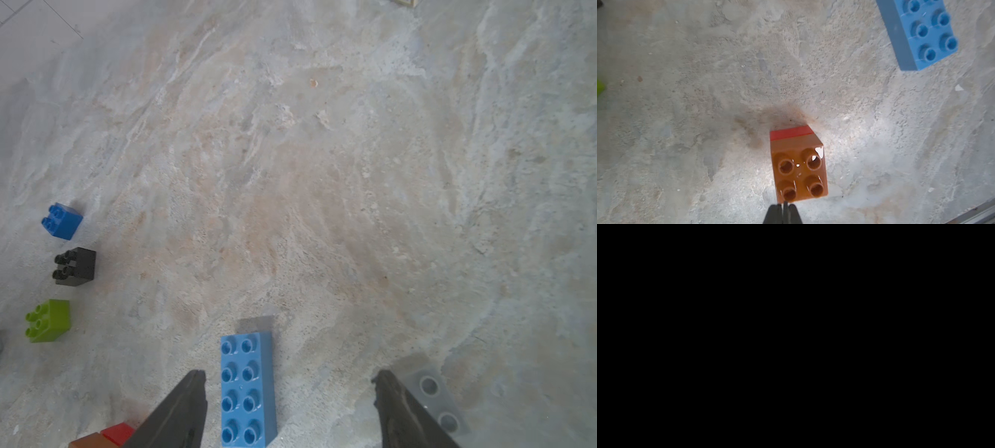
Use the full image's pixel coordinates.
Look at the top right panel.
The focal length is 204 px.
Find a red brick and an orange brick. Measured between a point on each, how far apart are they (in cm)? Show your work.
Red brick: at (790, 132), depth ≈ 14.4 cm
Orange brick: at (798, 175), depth ≈ 11.6 cm
Offset across the image ≈ 1.8 cm
Depth offset = 14.4 − 11.6 = 2.8 cm
Total distance = √(offset across the image² + depth offset²) = √(1.8² + 2.8²) = 3.3 cm
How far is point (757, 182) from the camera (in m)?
0.157
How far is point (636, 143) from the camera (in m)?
0.147
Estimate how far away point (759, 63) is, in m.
0.147
